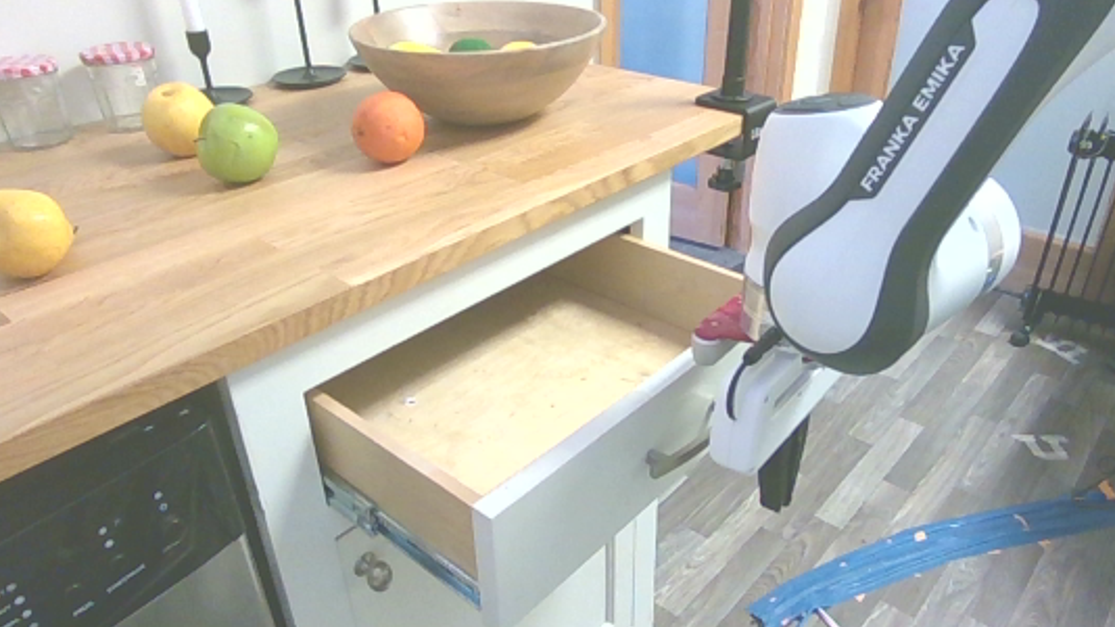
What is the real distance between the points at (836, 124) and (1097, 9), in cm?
18.1
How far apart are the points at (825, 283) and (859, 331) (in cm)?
3.1
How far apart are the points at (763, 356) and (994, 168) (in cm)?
22.9
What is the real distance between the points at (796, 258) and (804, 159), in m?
0.10
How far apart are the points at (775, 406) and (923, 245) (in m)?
0.21
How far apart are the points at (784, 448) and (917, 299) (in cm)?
25.3
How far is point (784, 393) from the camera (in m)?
0.60
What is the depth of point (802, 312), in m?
0.45
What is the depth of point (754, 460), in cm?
57.8
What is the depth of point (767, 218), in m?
0.56
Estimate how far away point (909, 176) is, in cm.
40.5
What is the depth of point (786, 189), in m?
0.54
